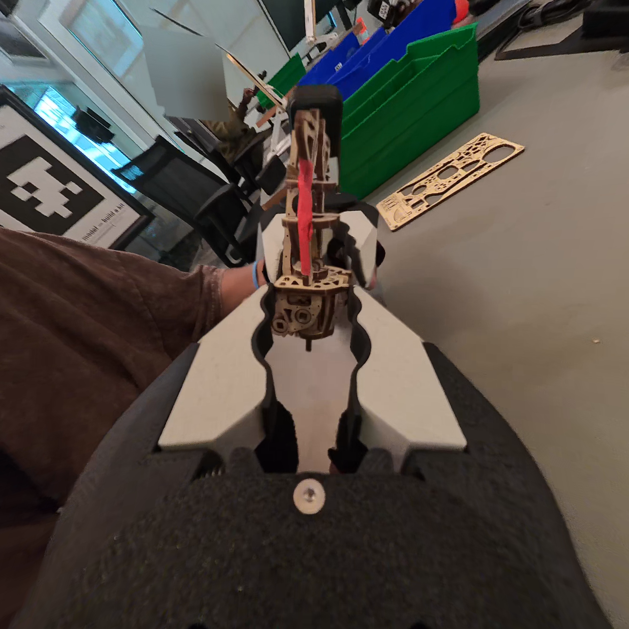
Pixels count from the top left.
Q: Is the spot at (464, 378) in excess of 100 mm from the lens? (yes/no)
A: no
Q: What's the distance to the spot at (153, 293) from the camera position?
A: about 39 cm
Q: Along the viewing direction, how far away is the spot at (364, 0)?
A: about 328 cm
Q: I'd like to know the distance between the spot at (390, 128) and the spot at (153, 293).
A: about 43 cm
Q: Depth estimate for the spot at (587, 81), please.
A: about 31 cm
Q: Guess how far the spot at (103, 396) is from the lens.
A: about 31 cm
